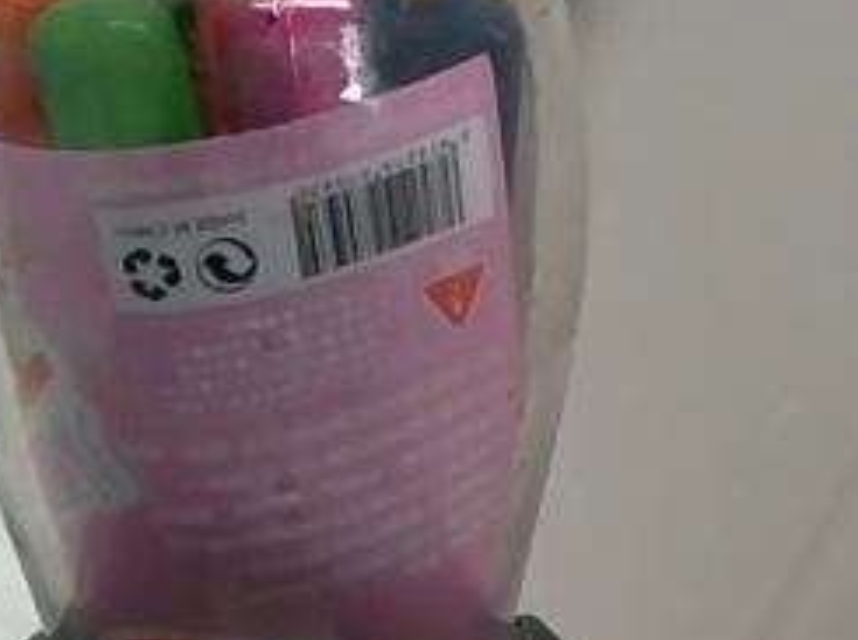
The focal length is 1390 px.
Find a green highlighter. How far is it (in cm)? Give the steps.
Pixel: (110, 64)
Endpoints: (38, 82), (186, 57)
Size in the image = √((186 - 38)² + (82 - 57)²) = 150 px
Real size ≈ 1.0 cm
Distance = focal length · real size / size in the image = 1390 · 1.0 / 150 = 9.3 cm
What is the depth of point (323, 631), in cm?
11.3
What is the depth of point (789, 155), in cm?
30.2
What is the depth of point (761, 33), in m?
0.294
